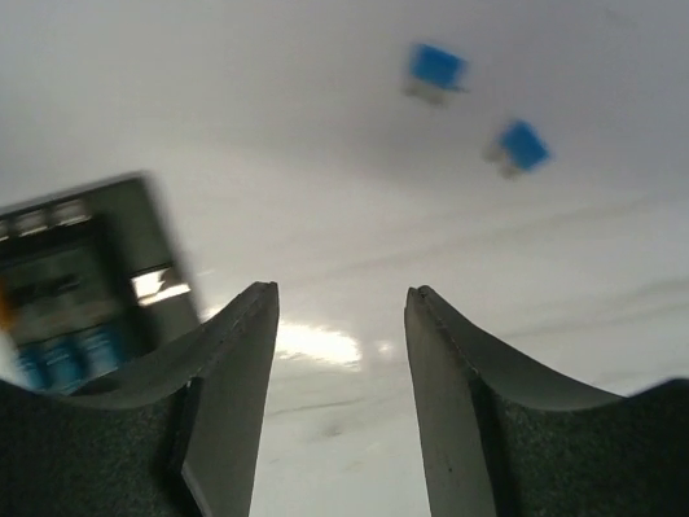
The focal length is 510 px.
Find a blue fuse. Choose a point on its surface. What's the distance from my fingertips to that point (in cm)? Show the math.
Where the fingertips would meet: at (331, 295), depth ~ 14.9 cm
Blue fuse: at (60, 354), depth ~ 19.4 cm
Forward = object depth - fingertip depth = 19.4 - 14.9 = 4.5 cm
Right of the fingertips ~ -10.6 cm
Down from the fingertips ~ 2.8 cm
Straight-line distance = sqrt(forward**2 + right**2 + down**2) = sqrt(4.5**2 + (-10.6)**2 + 2.8**2) = 11.9 cm
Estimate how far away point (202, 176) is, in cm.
20.0
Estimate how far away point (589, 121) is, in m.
0.202
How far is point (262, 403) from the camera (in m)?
0.130
